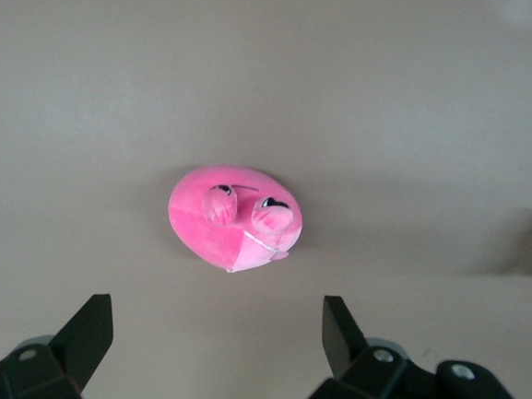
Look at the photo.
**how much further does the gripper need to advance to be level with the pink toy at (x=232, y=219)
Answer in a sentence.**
Along the gripper's pointing direction, the pink toy at (x=232, y=219) lies ahead of the fingertips by 0.262 m.

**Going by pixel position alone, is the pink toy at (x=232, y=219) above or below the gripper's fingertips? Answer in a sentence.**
In the photo, the pink toy at (x=232, y=219) is above the gripper's fingertips.

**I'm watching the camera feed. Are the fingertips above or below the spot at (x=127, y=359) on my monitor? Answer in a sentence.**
In the photo, the fingertips are above the spot at (x=127, y=359).

